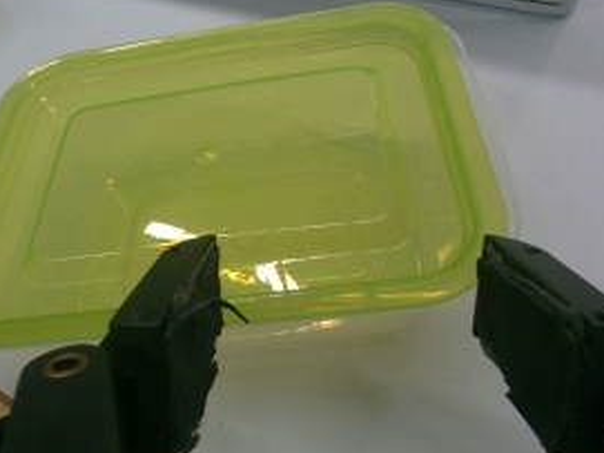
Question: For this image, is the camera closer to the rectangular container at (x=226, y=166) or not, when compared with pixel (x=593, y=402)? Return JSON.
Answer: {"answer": false}

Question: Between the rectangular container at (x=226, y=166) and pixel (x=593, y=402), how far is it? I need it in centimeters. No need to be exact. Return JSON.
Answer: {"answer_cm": 16}

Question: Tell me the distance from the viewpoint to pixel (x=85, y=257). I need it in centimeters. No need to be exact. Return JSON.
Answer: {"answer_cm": 19}

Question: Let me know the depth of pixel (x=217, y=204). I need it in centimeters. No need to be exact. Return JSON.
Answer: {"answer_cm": 19}

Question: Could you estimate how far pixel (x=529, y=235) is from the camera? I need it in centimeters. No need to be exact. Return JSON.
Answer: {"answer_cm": 17}

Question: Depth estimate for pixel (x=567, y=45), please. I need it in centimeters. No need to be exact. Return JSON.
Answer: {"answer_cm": 21}

